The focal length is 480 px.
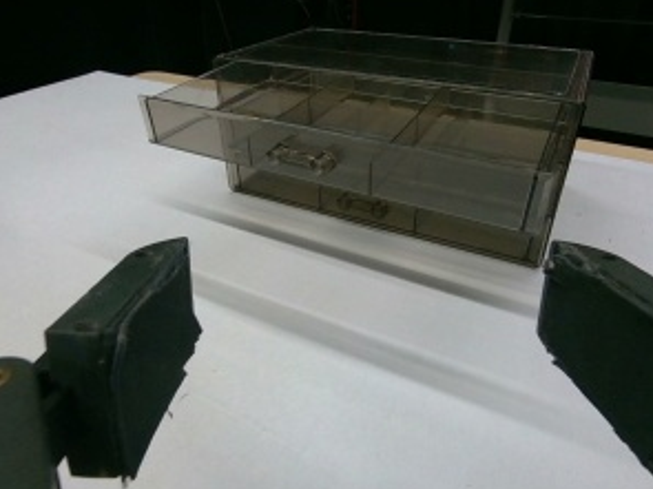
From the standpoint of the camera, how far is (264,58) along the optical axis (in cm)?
35.9

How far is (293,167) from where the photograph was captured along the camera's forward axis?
0.811ft

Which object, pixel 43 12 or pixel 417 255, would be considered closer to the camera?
pixel 417 255

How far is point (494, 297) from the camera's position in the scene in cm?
27.4

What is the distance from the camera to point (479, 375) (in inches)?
8.97

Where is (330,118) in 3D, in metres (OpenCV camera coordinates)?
(0.003, -0.083, 0.316)

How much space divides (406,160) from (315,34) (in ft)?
0.761

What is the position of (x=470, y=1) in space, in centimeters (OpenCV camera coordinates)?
(45.6, -77.2, 150.4)

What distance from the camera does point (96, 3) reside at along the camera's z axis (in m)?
1.264

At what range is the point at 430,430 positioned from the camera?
204 mm

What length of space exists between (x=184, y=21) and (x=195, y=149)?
4.855ft

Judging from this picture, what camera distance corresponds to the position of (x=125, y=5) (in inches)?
52.72

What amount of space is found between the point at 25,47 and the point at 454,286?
1.281 meters

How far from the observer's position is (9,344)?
249 mm

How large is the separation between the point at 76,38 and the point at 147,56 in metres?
0.240

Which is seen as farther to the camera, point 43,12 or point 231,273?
point 43,12

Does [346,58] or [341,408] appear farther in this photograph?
[346,58]
